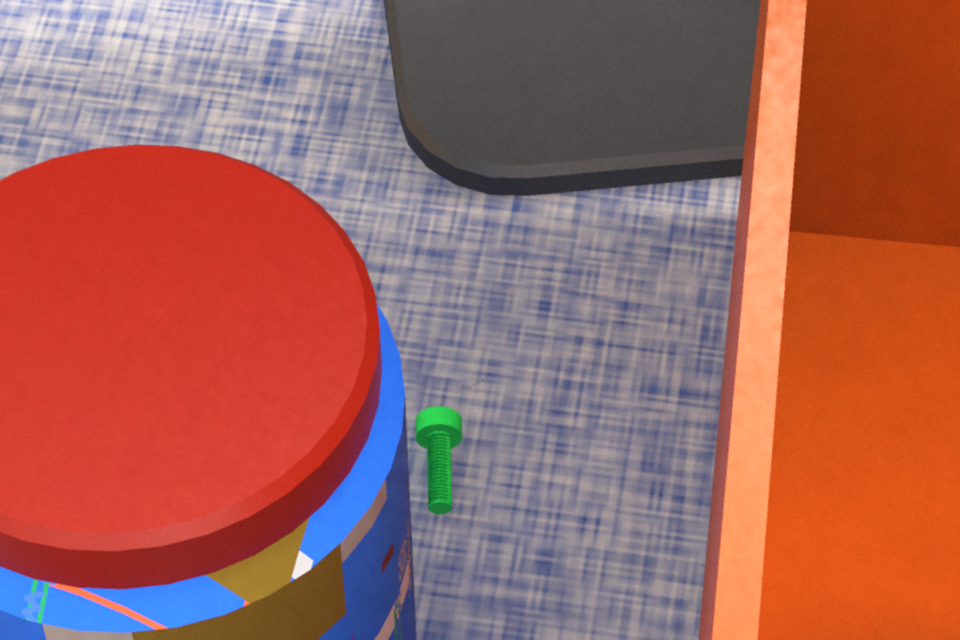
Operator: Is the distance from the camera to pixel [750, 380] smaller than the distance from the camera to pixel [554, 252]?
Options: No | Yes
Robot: Yes
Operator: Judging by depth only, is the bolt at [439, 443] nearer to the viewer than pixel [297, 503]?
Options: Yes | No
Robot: No
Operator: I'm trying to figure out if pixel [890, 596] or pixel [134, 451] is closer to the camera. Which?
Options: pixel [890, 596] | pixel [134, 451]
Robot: pixel [134, 451]
